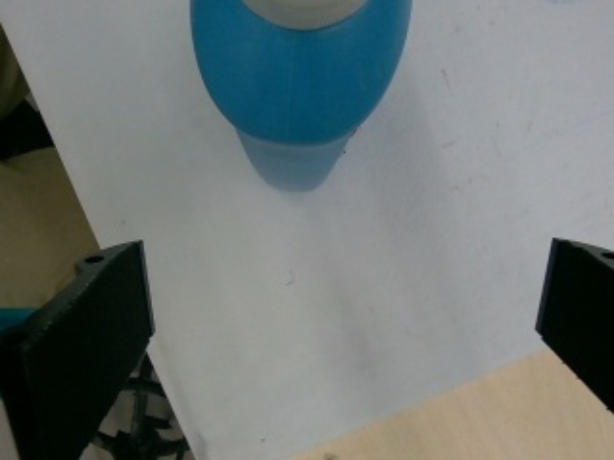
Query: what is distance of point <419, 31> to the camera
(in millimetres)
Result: 258 millimetres from the camera.
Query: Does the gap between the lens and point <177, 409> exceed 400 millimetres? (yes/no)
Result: No.
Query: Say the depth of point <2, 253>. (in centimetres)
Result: That's 36.3 centimetres.
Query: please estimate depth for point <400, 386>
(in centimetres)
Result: Around 26.9 centimetres.
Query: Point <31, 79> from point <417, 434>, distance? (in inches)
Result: I get 13.2 inches.
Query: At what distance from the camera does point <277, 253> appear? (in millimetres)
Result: The depth is 260 millimetres.
